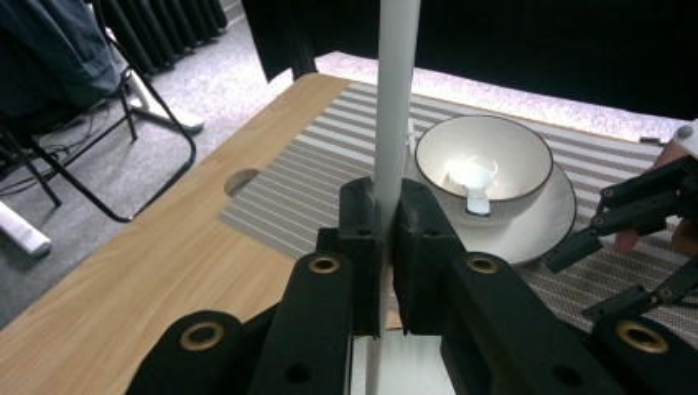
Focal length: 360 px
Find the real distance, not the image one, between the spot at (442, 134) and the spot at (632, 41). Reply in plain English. In the real scene, the spot at (442, 134) and the spot at (632, 41) are separated by 40.0 inches, point to point.
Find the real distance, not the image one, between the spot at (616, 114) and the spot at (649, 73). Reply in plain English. In the real scene, the spot at (616, 114) and the spot at (649, 73) are separated by 11.9 inches, point to point.
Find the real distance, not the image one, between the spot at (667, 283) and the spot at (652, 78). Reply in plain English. In the real scene, the spot at (667, 283) and the spot at (652, 78) are separated by 44.2 inches, point to point.
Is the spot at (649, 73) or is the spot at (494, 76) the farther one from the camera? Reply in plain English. Looking at the spot at (649, 73) and the spot at (494, 76), the one further back is the spot at (494, 76).
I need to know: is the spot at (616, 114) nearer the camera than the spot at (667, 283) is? Nope.
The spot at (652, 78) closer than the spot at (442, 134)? Nope.
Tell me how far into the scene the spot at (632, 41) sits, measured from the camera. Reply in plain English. The scene depth at the spot at (632, 41) is 38.8 inches.
